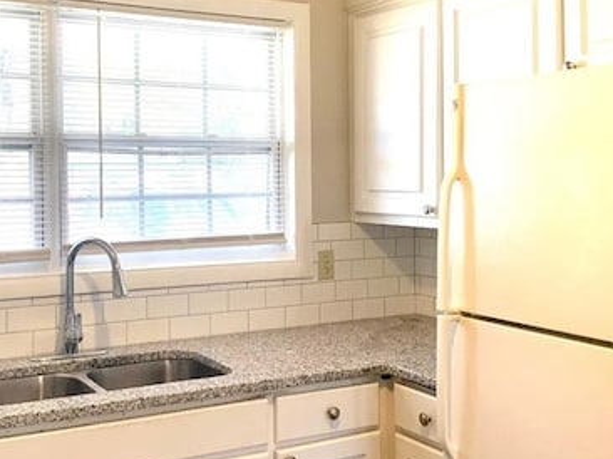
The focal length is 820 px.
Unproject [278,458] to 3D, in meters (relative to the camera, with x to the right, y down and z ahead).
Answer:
(-0.08, 0.62, 2.25)

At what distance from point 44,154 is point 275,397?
102cm

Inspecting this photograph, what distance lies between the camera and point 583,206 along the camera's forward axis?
1641 millimetres

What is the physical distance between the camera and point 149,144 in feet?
8.75

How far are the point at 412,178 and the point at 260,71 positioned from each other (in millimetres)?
668

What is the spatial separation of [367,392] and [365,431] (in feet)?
0.38

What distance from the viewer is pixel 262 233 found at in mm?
2899

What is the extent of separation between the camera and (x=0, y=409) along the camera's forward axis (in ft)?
6.20

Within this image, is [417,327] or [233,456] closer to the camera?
[233,456]

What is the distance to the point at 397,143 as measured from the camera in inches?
109

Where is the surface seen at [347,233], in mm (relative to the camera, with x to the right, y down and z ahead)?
(150, 15, 3038)

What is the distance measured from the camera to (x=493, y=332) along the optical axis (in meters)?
1.85

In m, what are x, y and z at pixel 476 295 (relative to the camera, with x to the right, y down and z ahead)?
(0.38, 0.15, 1.89)

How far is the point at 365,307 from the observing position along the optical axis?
309 cm

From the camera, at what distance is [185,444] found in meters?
2.09

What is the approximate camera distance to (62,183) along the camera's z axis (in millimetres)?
2493

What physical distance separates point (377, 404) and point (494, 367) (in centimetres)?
63

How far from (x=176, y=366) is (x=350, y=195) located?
0.93 meters

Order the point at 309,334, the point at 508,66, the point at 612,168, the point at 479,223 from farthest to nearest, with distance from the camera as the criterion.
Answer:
the point at 309,334 > the point at 508,66 > the point at 479,223 > the point at 612,168

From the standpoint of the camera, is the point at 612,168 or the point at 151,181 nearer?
the point at 612,168

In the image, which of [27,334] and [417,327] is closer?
[27,334]

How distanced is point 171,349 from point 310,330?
0.54m

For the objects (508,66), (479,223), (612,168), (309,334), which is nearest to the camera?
(612,168)
